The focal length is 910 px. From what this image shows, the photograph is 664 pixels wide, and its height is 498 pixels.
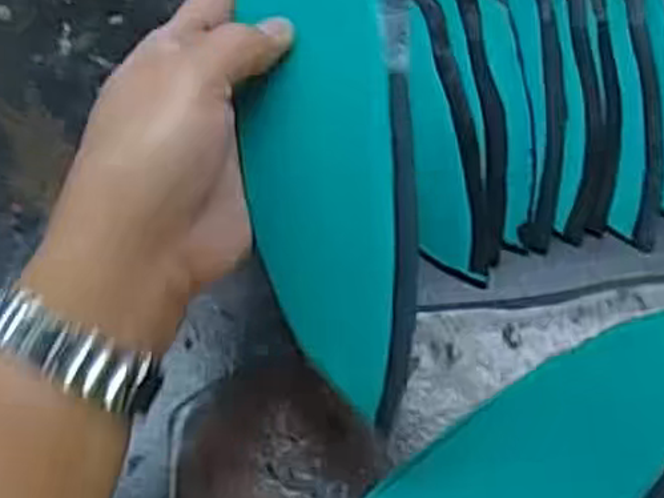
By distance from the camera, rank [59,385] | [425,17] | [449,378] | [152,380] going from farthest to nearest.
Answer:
[425,17]
[449,378]
[152,380]
[59,385]

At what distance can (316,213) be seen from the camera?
12.54 inches

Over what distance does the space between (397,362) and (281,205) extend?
68mm

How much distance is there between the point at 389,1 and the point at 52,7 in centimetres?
26.5

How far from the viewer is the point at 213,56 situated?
297mm

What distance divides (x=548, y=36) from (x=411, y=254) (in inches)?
8.41

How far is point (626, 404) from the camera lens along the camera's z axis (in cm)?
35.4

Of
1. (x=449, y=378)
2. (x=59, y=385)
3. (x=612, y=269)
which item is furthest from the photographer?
(x=612, y=269)

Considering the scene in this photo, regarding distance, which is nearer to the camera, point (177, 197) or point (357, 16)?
point (177, 197)

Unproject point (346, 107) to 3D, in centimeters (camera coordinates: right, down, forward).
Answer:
(0.5, -5.0, 32.3)

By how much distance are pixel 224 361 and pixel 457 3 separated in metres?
0.229

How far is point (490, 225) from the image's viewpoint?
424 millimetres

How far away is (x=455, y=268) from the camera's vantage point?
419 millimetres

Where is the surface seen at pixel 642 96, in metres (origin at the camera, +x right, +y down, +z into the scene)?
(0.155, -0.076, 0.455)

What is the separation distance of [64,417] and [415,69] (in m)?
0.265

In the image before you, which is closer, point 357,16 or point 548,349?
point 357,16

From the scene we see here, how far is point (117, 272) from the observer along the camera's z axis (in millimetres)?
278

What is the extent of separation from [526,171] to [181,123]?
0.209 meters

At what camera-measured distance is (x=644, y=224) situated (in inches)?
16.84

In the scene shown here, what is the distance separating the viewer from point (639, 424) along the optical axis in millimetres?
350

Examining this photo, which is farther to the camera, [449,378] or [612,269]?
[612,269]

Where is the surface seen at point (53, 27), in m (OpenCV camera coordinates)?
(-0.157, -0.125, 0.511)

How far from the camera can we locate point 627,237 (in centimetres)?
42.5
